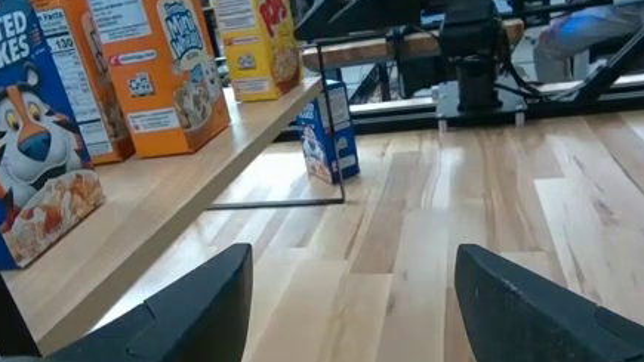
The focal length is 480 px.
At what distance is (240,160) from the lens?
308 millimetres

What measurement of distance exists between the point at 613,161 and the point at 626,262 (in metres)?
0.203

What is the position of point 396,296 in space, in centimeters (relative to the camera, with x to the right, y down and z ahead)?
(5.9, 9.2, 38.3)

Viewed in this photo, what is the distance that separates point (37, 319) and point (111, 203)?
0.330ft

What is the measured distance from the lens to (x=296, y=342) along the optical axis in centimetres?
35.5

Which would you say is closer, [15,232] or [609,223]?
[15,232]

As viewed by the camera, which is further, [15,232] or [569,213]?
[569,213]

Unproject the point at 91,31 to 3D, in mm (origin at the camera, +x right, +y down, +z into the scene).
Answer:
(-148, -96, 303)

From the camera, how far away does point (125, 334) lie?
6.4cm

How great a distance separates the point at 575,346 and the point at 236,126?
32.7cm

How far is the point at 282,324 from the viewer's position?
1.234ft

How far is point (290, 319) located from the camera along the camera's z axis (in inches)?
14.96

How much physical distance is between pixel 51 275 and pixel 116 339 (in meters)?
0.161

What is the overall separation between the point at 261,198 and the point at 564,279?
0.363 m

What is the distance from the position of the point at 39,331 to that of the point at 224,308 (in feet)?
0.391

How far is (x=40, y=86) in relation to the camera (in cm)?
22.6

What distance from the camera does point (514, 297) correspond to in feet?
0.266

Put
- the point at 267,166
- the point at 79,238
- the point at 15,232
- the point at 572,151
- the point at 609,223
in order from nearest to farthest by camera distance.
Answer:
the point at 15,232, the point at 79,238, the point at 609,223, the point at 572,151, the point at 267,166

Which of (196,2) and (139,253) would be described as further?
(196,2)

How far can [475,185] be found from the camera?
54.0cm

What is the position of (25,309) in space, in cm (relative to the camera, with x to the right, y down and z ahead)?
(-11.1, 4.8, 17.6)

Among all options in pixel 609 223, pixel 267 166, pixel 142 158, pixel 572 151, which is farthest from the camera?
pixel 267 166

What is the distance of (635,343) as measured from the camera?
6.4cm
